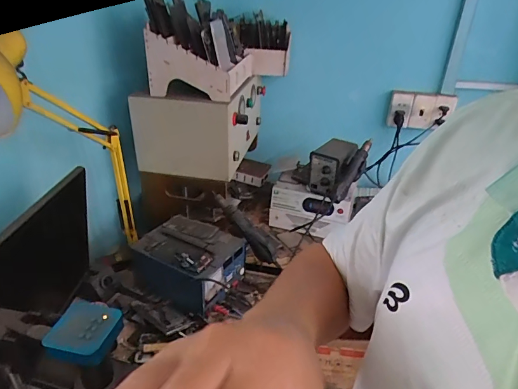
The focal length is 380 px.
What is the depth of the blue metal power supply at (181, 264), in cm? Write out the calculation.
Edges: (141, 237), (237, 282)
Real span ≈ 27.1 cm
Span in pixels = √((237 − 141)² + (282 − 237)²) = 106 px
Depth = focal length × real span / span in pixels = 380 × 27.1 / 106 = 97.2 cm
